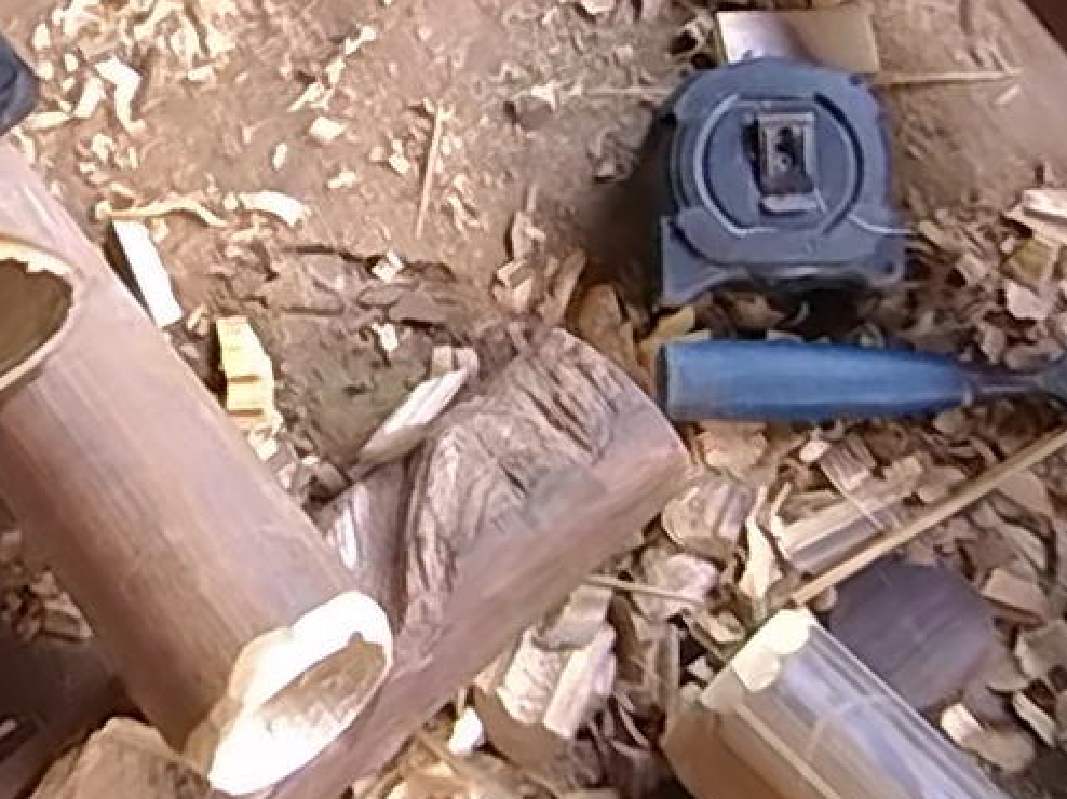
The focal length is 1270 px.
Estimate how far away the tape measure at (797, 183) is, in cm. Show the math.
Opposite edges: (778, 59), (778, 288)
True size ≈ 7.8 cm
Apparent size = 288 − 59 = 229 px
Distance = focal length × true size / apparent size = 1270 × 7.8 / 229 = 43.3 cm
